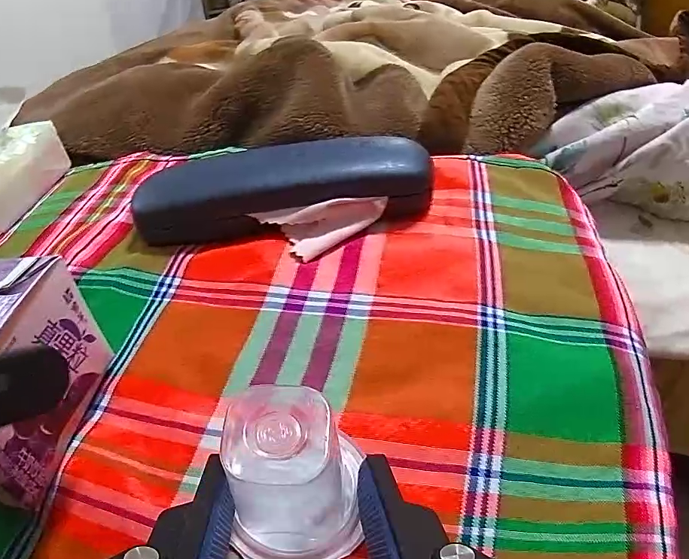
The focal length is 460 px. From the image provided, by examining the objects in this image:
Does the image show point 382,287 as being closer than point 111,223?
Yes

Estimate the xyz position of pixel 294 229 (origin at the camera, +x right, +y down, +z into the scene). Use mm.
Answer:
(-22, -23, 208)

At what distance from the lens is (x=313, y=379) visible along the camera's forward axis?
15.1cm

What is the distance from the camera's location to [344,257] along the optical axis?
0.200 meters

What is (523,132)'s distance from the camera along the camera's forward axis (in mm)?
359

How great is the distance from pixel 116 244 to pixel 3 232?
118 millimetres

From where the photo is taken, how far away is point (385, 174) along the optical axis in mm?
208

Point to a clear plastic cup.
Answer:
[288,459]

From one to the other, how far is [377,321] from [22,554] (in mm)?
148

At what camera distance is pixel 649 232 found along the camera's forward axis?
0.397 metres

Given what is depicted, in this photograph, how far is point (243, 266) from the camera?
0.645 ft

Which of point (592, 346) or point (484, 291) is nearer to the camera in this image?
point (592, 346)

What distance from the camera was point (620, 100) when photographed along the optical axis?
0.379 metres

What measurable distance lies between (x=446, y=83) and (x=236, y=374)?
13.84 inches

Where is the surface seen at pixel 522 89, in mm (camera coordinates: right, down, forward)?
(157, -170, 363)

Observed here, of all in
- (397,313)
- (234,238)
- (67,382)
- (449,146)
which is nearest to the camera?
(67,382)

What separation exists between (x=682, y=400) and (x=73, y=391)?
0.464 m

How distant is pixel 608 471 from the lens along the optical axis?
0.118m
